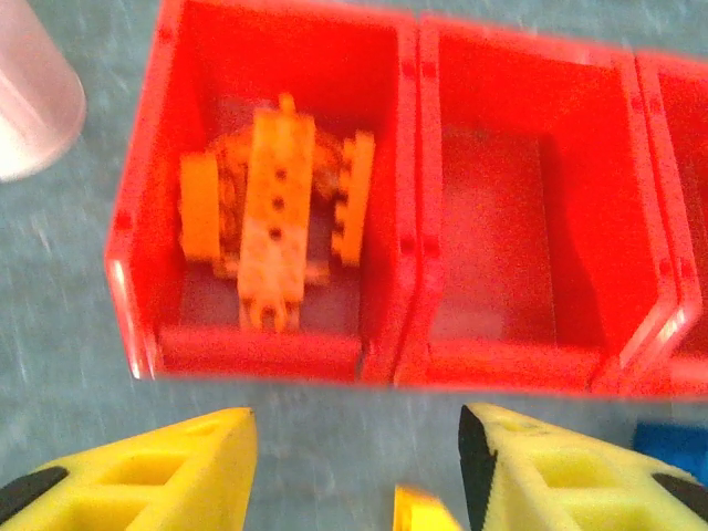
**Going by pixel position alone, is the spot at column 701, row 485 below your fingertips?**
yes

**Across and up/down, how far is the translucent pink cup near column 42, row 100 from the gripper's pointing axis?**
left 16.1 cm, up 5.3 cm

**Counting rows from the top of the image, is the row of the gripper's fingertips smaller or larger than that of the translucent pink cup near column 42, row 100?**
larger

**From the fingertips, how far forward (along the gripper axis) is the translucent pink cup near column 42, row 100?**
about 16.4 cm

